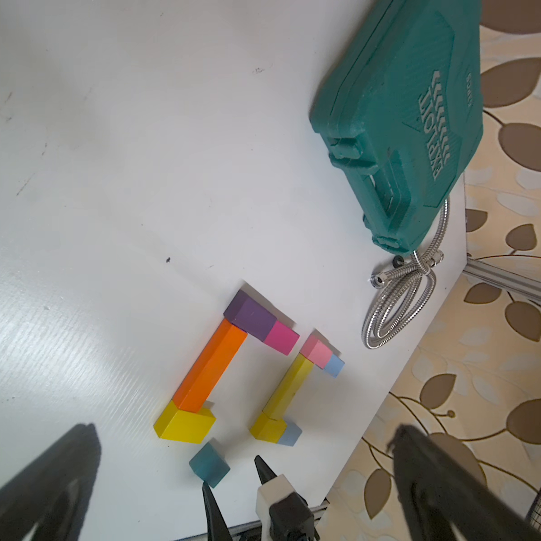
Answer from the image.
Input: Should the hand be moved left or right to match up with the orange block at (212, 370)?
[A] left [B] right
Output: A
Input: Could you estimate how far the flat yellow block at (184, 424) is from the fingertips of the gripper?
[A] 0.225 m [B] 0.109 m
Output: A
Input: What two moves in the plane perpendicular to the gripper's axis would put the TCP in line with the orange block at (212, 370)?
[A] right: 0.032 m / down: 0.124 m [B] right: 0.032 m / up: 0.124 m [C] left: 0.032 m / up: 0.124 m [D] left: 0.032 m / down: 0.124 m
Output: D
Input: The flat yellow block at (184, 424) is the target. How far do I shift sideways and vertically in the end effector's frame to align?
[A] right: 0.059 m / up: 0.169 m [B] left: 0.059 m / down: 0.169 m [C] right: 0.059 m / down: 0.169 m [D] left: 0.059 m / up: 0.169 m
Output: B
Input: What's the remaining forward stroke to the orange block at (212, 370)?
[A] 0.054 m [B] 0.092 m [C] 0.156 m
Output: C
